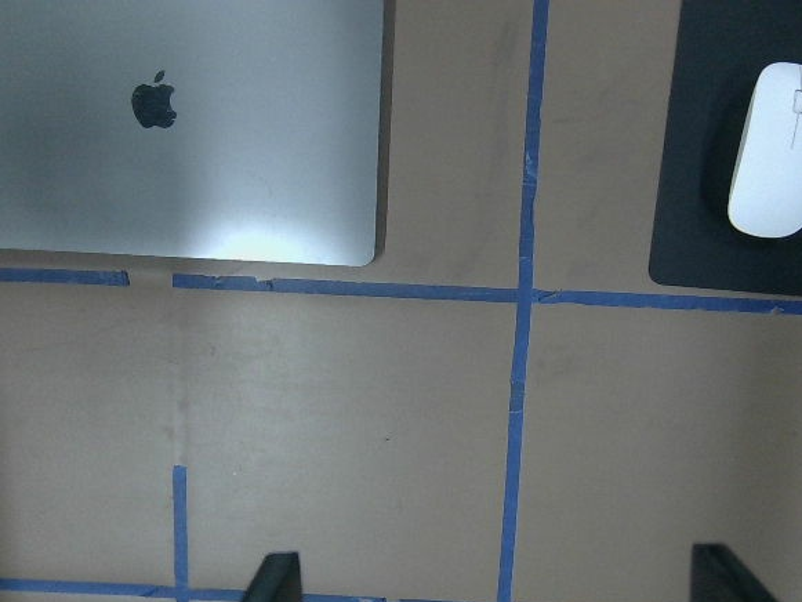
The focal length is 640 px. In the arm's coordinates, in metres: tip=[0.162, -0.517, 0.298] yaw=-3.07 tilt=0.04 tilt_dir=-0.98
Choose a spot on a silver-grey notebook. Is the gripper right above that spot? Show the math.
Silver-grey notebook: pixel (193, 140)
Where the gripper would land: (471, 379)
Gap right in the image: about -0.185 m
Gap up in the image: about 0.171 m
Image right, in the arm's axes = (cos(yaw), sin(yaw)) = (cos(-3.07), sin(-3.07)) = (-0.997, -0.072)
Image up, in the arm's axes = (-sin(yaw), cos(yaw)) = (0.072, -0.997)
Move = gap right * image right + gap up * image up = -0.185 * (-0.997, -0.072) + 0.171 * (0.072, -0.997) = (0.197, -0.157) m
New position = tip + move = (0.162, -0.517) + (0.197, -0.157) = (0.359, -0.674) m
Length of the move = sqrt(0.197^2 + (-0.157)^2) = 0.252 m
Lined up (within 0.02 m)? 0.252 >= 0.02, so no
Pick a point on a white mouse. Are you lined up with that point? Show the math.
White mouse: pixel (783, 148)
Where the gripper would land: (471, 379)
Gap right in the image: about 0.203 m
Gap up in the image: about 0.151 m
Image right, in the arm's axes = (cos(yaw), sin(yaw)) = (cos(-3.07), sin(-3.07)) = (-0.997, -0.072)
Image up, in the arm's axes = (-sin(yaw), cos(yaw)) = (0.072, -0.997)
Move = gap right * image right + gap up * image up = 0.203 * (-0.997, -0.072) + 0.151 * (0.072, -0.997) = (-0.192, -0.165) m
New position = tip + move = (0.162, -0.517) + (-0.192, -0.165) = (-0.030, -0.682) m
Length of the move = sqrt((-0.192)^2 + (-0.165)^2) = 0.253 m
Lined up (within 0.02 m)? 0.253 >= 0.02, so no
